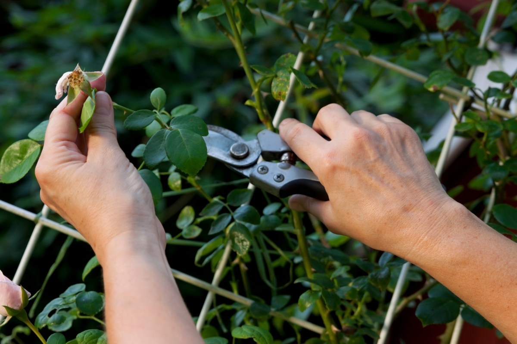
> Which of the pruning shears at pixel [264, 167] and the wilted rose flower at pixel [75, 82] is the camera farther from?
The pruning shears.
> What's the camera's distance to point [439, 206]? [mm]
628 millimetres.
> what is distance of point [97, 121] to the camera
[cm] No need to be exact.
60 centimetres.
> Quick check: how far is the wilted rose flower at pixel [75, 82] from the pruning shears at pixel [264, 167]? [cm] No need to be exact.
18 centimetres.
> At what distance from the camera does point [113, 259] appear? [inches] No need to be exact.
21 inches.
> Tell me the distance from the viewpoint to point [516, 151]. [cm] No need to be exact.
90 centimetres.
